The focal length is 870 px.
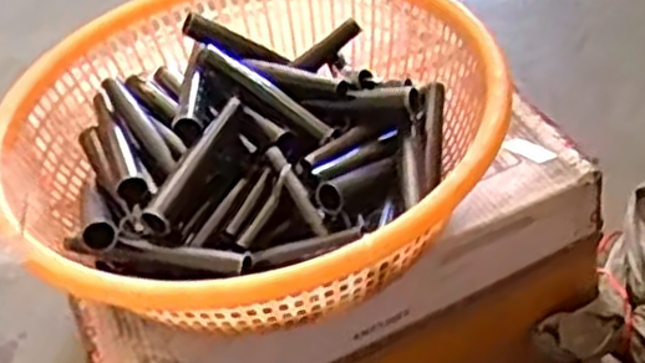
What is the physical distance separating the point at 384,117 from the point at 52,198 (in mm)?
295

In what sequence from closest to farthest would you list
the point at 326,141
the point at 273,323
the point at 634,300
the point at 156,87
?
the point at 273,323, the point at 326,141, the point at 156,87, the point at 634,300

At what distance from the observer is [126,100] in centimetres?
77.5

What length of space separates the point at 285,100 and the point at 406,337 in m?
0.250

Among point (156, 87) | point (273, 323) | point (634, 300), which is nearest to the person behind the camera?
point (273, 323)

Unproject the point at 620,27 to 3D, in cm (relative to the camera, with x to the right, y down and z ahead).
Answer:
(43.7, -22.5, 124.2)

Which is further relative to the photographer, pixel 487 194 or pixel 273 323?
pixel 487 194

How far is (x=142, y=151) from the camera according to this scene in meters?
0.739

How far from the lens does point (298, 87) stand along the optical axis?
2.465ft

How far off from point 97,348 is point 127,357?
2.7 cm

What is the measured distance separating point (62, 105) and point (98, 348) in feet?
0.769

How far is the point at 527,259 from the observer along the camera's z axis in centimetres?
76.6

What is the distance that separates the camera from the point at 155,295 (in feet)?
1.816

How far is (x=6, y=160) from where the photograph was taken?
69.4 centimetres

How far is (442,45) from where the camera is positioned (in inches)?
30.67

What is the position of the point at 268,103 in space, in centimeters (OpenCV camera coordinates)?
(-4.6, -6.7, 75.9)

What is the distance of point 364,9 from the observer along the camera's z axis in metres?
0.822

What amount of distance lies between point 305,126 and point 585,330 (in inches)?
12.98

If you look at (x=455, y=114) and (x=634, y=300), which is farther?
(x=634, y=300)

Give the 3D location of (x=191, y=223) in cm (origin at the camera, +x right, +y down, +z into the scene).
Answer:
(-10.7, 3.4, 72.9)

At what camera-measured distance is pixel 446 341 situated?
82.0cm

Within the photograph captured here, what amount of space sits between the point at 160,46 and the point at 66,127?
0.114 m

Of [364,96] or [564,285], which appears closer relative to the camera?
[364,96]
